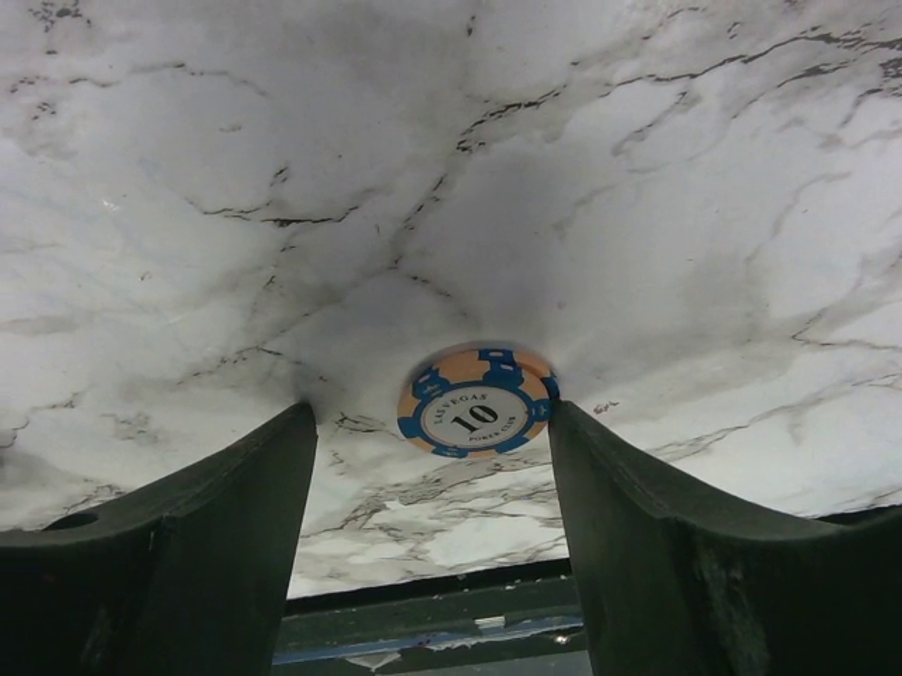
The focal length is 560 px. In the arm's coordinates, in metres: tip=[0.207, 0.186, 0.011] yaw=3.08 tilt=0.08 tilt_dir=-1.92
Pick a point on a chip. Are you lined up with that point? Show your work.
Chip: at (477, 402)
Spot straight below the gripper: (432, 414)
Gap right in the image ~ 0.012 m
Gap up in the image ~ 0.010 m
Image right, in the arm's axes = (cos(yaw), sin(yaw)) = (cos(3.08), sin(3.08)) = (-0.998, 0.062)
Image up, in the arm's axes = (-sin(yaw), cos(yaw)) = (-0.062, -0.998)
Move = gap right * image right + gap up * image up = 0.012 * (-0.998, 0.062) + 0.010 * (-0.062, -0.998) = (-0.013, -0.009) m
Goal = tip + move = (0.207, 0.186) + (-0.013, -0.009) = (0.194, 0.177) m
Distance to move = sqrt((-0.013)**2 + (-0.009)**2) = 0.016 m
Lined up (within 0.02 m)? 0.016 < 0.02, so yes
